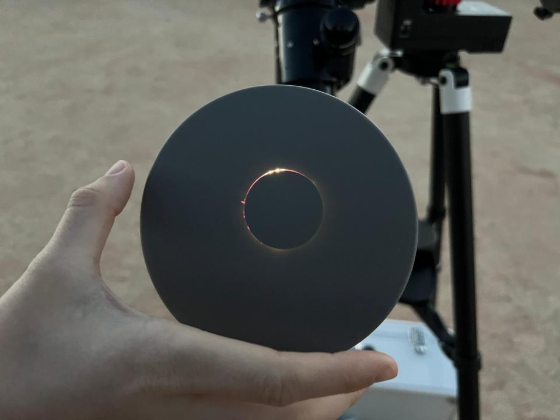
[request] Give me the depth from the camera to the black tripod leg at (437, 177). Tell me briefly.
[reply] Depth: 1.195m.
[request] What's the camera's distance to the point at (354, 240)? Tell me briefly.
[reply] Depth: 0.620m.
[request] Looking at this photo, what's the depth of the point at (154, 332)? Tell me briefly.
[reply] 0.589m from the camera.
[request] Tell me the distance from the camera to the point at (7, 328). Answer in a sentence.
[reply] I'd say 0.595m.
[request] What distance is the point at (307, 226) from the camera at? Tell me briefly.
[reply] Roughly 0.622m from the viewpoint.
